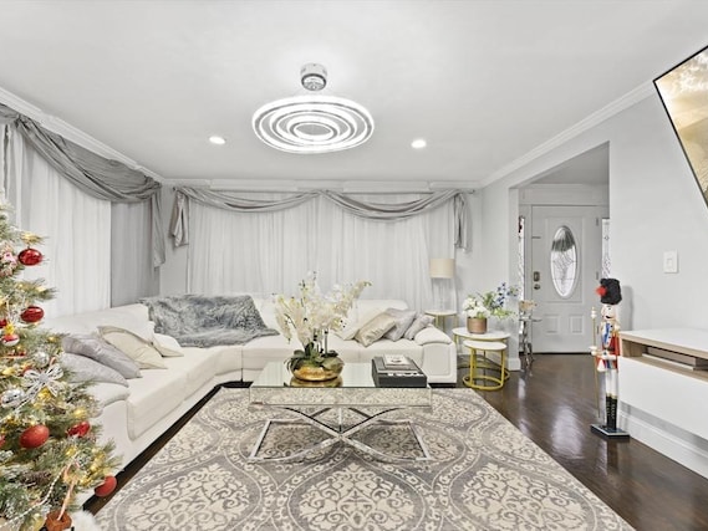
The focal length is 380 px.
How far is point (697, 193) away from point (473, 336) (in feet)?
7.12

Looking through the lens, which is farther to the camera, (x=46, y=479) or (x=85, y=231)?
(x=85, y=231)

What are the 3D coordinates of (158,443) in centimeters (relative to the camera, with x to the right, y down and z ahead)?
(-134, 122, 257)

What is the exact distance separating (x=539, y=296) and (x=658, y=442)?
10.2ft

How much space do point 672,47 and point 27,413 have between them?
3.38 metres

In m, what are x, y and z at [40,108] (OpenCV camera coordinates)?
(-2.43, -1.21, 2.88)

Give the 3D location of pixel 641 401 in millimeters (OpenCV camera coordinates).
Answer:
(1719, 813, 2331)

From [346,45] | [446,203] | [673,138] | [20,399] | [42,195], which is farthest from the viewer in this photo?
[446,203]

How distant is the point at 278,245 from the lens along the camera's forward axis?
17.0 feet

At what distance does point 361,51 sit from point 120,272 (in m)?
3.55

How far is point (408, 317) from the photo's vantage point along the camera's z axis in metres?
4.23

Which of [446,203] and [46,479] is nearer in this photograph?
[46,479]

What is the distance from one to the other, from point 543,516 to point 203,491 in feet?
5.63

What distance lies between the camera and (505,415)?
3.13 metres

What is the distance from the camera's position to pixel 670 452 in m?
2.46

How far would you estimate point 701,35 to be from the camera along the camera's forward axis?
209 centimetres

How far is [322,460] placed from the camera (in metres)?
2.35

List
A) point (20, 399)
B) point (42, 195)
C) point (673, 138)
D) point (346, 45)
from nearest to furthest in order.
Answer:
point (20, 399), point (346, 45), point (673, 138), point (42, 195)

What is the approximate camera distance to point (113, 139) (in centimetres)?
357

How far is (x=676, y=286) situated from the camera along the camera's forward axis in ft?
8.22

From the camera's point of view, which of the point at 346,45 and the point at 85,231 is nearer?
the point at 346,45

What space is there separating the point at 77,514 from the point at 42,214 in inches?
107

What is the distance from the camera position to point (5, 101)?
8.65 feet
